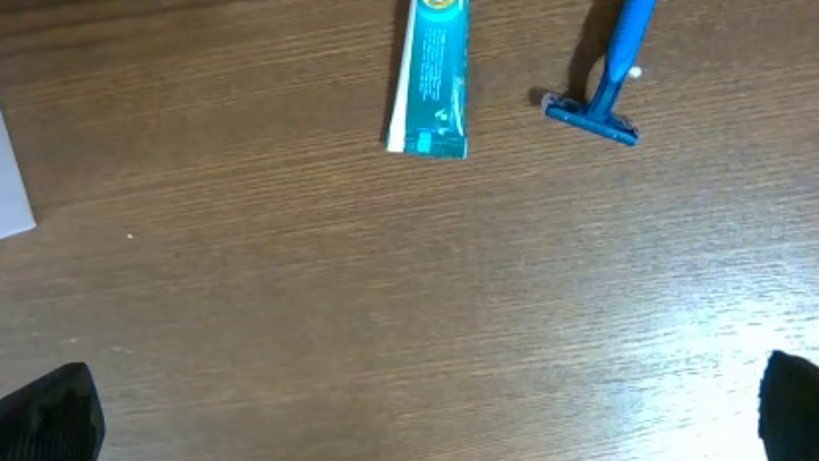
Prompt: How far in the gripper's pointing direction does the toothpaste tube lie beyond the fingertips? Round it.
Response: about 0.18 m

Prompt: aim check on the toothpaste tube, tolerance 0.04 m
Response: yes

